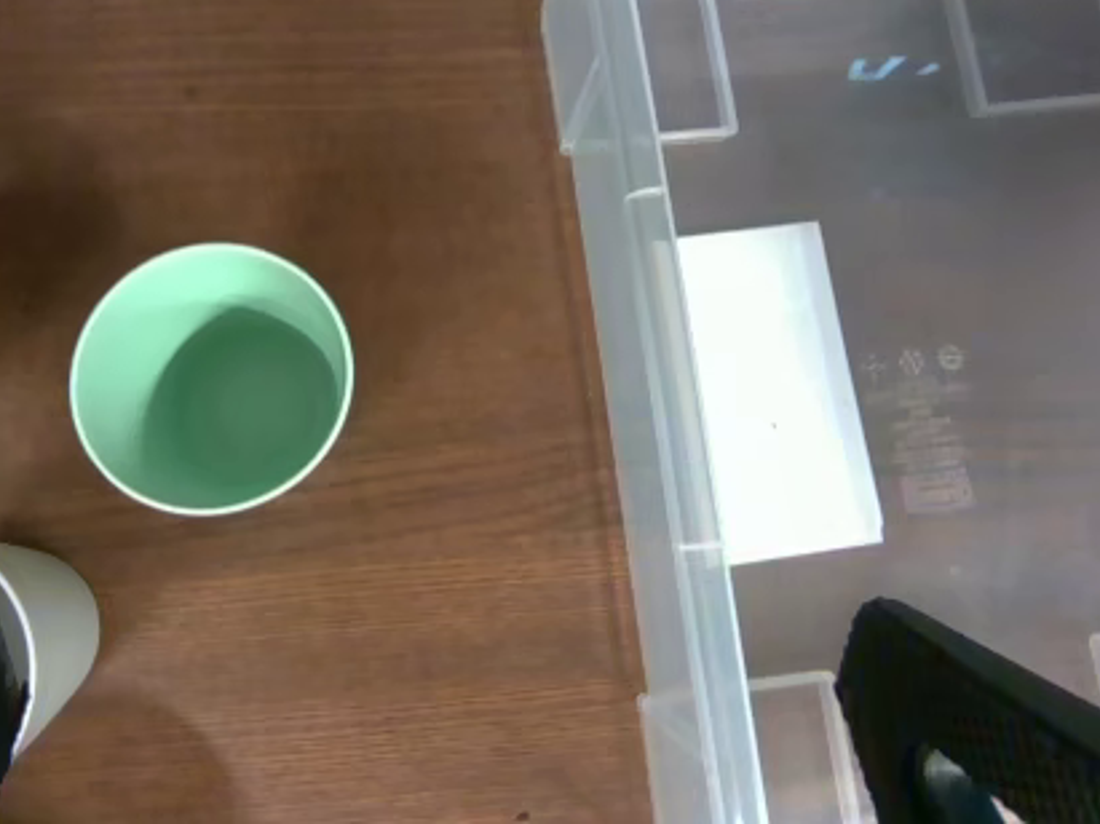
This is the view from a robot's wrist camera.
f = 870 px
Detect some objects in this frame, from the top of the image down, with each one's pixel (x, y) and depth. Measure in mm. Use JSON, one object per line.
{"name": "green plastic cup", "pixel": [212, 378], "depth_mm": 323}
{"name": "clear plastic bin", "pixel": [809, 763], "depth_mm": 310}

